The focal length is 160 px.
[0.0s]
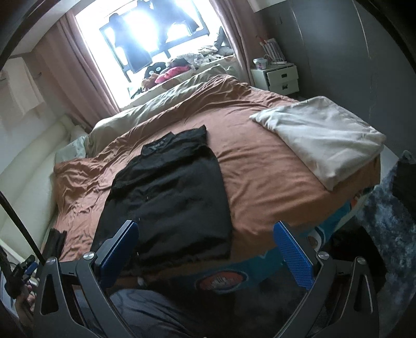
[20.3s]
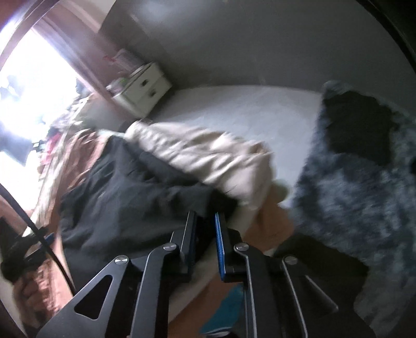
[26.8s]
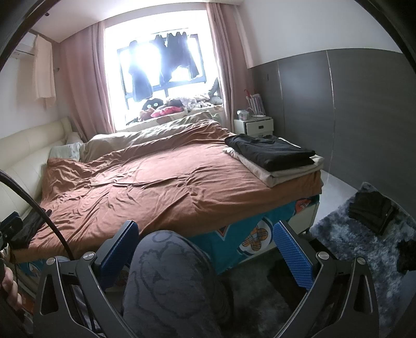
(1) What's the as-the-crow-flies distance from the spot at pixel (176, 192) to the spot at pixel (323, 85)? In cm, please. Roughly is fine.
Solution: 152 centimetres
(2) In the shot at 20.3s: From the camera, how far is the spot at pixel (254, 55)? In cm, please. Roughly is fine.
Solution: 82 centimetres
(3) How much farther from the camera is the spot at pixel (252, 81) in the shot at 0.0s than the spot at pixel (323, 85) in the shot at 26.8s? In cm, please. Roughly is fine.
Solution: 58 centimetres
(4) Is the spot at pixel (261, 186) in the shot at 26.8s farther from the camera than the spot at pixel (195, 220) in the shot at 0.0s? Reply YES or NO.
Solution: YES
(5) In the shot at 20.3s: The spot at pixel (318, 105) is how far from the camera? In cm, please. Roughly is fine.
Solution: 77 centimetres
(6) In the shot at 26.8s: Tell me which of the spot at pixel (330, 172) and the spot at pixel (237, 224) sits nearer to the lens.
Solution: the spot at pixel (237, 224)
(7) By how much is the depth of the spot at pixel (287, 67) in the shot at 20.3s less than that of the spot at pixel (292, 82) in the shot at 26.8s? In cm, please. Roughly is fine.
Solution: 55 centimetres
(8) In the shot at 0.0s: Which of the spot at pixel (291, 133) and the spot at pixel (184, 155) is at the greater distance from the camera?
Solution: the spot at pixel (184, 155)
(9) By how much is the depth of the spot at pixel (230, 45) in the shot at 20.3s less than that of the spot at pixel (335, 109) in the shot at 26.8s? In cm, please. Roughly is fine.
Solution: 22 centimetres
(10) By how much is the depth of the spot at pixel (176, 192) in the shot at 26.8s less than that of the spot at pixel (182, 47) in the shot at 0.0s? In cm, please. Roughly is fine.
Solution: 116 centimetres
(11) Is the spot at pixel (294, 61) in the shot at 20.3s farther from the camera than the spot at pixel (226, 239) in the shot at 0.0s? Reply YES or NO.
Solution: YES
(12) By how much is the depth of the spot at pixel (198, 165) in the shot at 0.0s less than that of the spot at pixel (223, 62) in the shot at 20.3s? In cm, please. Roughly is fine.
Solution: 50 centimetres
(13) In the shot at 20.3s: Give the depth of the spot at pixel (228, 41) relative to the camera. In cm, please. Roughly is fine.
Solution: 78 centimetres
